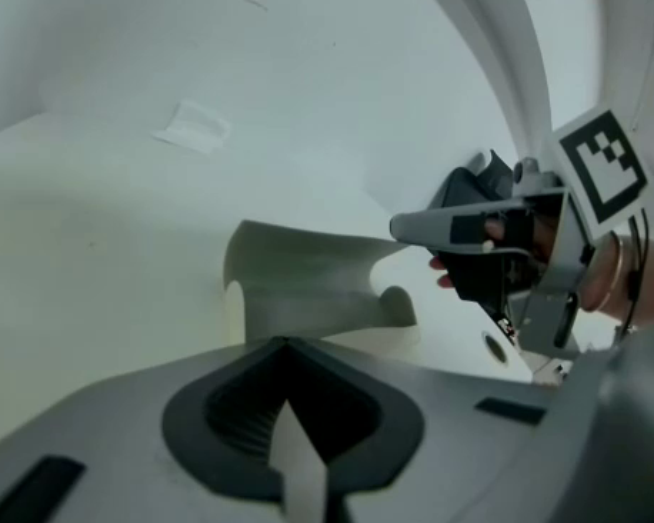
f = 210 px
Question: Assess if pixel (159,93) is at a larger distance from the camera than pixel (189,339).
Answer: yes

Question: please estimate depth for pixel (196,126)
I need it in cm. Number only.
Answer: 31.2

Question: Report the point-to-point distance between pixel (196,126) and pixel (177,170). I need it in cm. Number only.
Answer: 17.4

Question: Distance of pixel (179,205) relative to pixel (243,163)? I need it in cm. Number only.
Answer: 19.3

